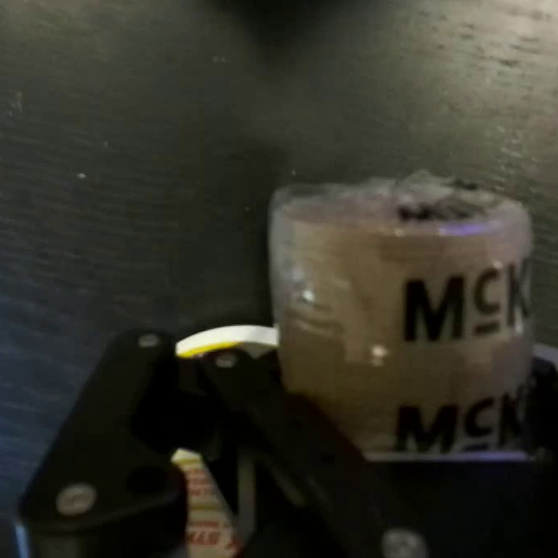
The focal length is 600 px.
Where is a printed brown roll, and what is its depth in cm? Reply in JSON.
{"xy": [403, 253], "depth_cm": 11.6}
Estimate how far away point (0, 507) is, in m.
0.279
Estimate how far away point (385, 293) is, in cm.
11.8
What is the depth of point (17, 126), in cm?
22.2
